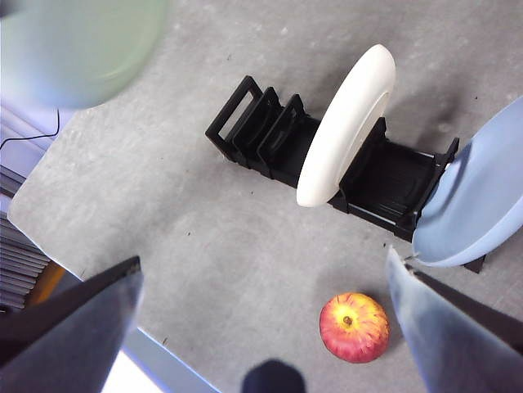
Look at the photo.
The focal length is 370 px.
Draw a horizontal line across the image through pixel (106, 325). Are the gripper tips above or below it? above
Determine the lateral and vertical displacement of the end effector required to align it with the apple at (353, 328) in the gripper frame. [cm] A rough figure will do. right 9 cm, down 19 cm
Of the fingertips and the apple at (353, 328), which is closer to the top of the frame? the fingertips
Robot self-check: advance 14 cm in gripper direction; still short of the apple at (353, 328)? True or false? true
